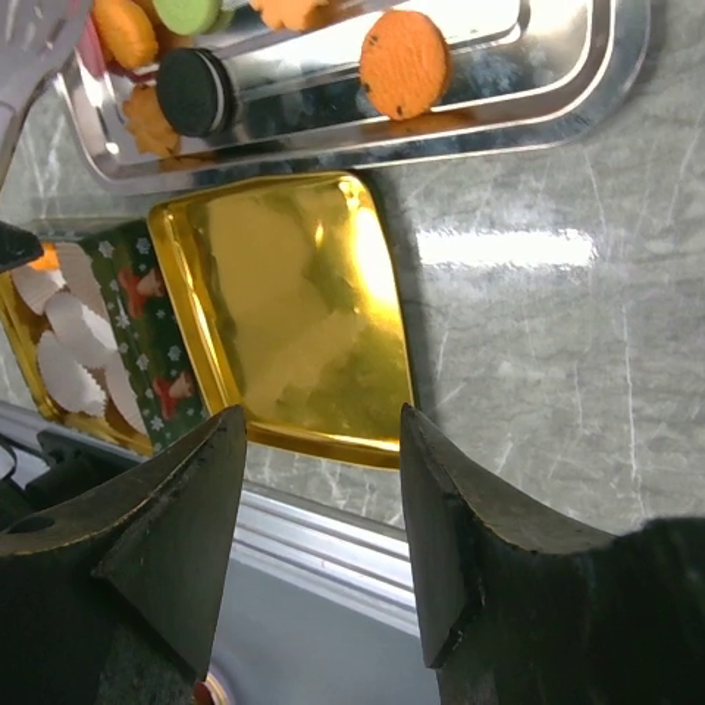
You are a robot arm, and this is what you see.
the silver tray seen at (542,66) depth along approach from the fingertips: 5.8 inches
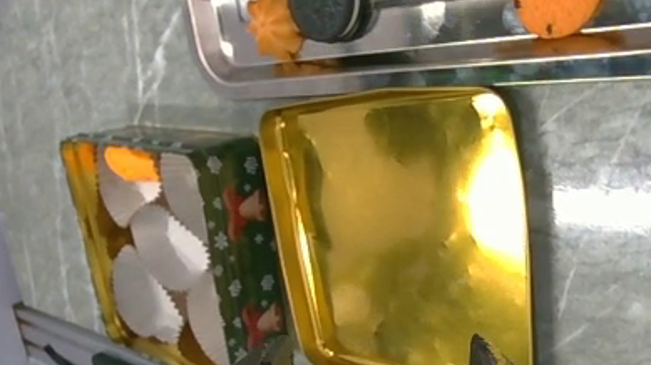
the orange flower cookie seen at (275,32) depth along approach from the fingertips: 10.4 inches
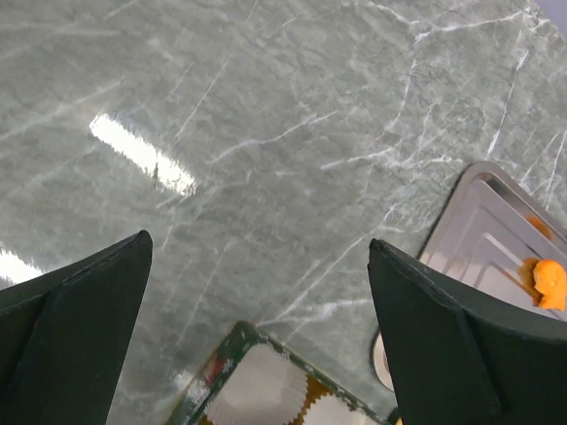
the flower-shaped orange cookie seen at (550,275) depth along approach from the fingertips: 5.0 inches
